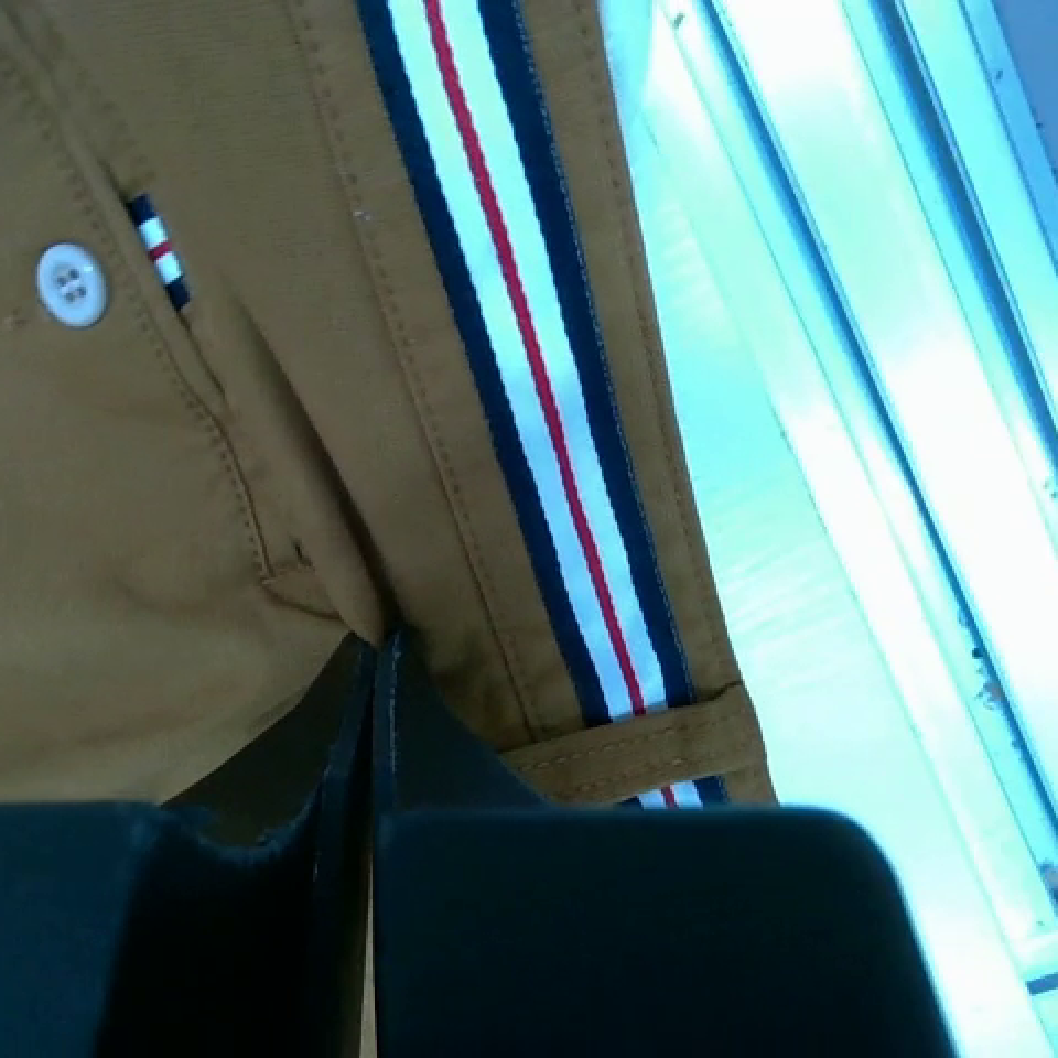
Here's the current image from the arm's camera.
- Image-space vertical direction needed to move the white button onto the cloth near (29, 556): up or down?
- Down
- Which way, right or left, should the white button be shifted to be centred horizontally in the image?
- Right
